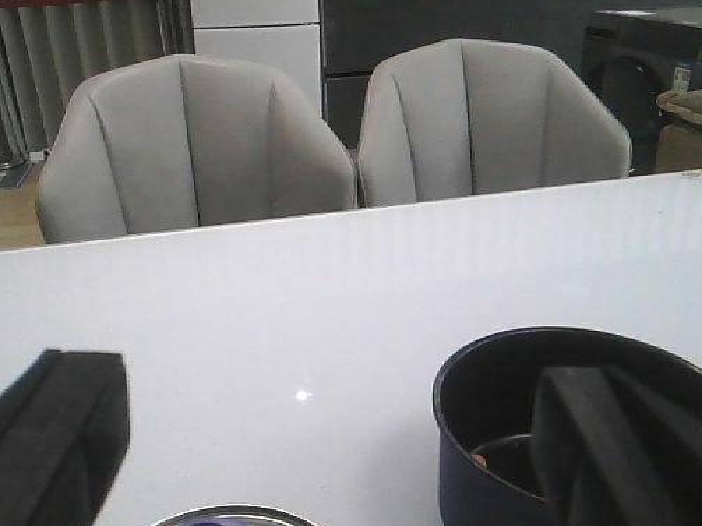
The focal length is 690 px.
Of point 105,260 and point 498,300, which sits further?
point 105,260

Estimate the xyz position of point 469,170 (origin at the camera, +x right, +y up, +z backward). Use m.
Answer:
(0.220, 0.171, -1.278)

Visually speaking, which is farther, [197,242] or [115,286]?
[197,242]

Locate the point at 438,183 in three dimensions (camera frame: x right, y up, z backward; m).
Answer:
(0.160, 0.145, -1.249)

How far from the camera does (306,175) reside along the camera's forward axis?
3.675 ft

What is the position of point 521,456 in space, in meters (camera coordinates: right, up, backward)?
(0.116, -0.132, -0.476)

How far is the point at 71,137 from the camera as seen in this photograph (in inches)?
40.80

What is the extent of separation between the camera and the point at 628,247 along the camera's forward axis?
2.650ft

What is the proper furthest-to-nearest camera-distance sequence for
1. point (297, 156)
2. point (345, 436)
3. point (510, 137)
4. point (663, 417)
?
point (510, 137) > point (297, 156) > point (345, 436) > point (663, 417)

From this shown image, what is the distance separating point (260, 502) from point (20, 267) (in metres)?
0.487

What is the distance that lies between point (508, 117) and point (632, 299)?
2.080 ft

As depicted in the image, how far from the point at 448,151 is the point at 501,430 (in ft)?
2.728

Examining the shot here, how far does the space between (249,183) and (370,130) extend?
22.4 centimetres

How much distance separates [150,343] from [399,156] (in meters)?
0.662

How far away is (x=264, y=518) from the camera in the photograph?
0.429m

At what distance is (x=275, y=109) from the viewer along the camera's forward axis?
113.7cm

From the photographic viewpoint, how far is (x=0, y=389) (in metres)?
0.577

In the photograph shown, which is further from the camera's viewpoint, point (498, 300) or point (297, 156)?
point (297, 156)

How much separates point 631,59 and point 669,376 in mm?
2042

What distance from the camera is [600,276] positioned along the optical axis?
0.741m

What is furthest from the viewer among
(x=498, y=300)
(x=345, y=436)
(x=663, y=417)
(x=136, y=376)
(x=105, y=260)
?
(x=105, y=260)

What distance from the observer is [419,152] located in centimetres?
122.3

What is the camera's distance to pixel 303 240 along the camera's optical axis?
0.847m
